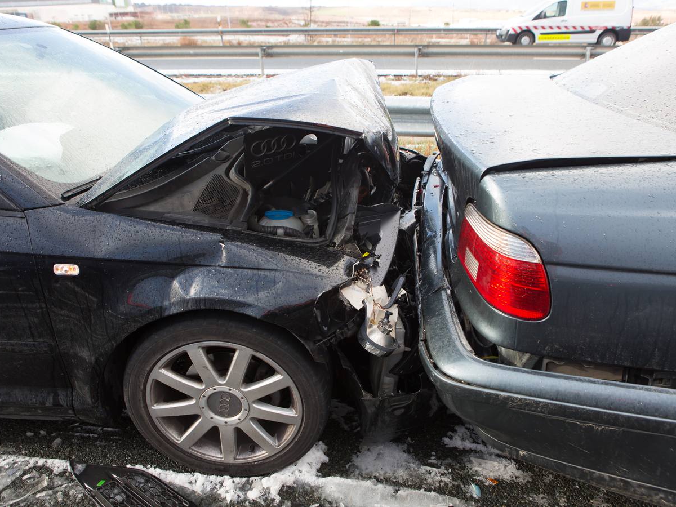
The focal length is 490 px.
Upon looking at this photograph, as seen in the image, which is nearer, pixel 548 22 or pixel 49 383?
pixel 49 383

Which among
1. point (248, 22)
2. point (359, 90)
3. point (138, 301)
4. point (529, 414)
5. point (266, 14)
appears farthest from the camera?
point (266, 14)

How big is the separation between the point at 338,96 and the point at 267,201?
55 centimetres

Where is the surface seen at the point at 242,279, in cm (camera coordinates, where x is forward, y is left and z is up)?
(169, 33, -9)

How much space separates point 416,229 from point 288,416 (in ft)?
3.64

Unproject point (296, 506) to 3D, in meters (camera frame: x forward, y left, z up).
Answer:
(1.82, 0.15, -0.94)

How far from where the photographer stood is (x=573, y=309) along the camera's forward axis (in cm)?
135

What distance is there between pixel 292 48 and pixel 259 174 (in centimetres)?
1163

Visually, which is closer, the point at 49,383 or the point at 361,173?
the point at 49,383

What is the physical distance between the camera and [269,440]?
6.20 ft

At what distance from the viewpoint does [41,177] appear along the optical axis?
5.95 ft

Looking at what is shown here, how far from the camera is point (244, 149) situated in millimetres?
1978

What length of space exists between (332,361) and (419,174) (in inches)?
69.3

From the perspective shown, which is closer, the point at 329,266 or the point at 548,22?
the point at 329,266

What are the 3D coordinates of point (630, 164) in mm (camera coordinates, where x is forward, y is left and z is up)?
(1414, -857, 262)

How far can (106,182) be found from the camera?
1.77m

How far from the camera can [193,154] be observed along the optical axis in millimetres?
1791

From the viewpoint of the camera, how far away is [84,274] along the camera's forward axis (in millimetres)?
1717

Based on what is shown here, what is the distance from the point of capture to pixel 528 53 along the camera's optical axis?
10591mm

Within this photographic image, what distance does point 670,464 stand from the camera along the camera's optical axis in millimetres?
1291

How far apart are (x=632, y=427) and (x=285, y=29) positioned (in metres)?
16.0

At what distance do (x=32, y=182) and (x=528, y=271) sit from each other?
1698 mm

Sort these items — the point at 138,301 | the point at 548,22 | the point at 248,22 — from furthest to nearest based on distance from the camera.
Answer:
1. the point at 248,22
2. the point at 548,22
3. the point at 138,301
